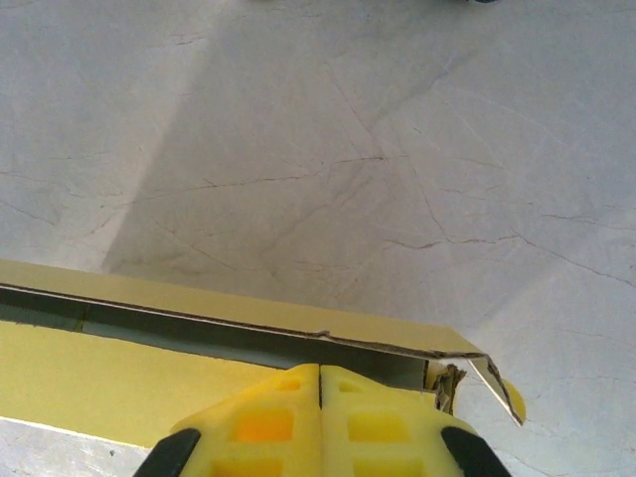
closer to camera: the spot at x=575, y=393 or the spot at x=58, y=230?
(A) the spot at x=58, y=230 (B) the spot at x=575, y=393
B
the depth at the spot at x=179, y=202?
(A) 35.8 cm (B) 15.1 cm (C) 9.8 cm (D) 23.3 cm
D
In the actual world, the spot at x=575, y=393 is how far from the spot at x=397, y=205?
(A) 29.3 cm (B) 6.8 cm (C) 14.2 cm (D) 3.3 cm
C
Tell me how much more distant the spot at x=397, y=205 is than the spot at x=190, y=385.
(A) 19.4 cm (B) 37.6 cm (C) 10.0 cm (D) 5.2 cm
C
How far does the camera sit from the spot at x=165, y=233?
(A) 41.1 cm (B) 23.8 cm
B
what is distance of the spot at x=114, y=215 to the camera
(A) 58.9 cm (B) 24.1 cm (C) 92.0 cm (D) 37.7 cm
B
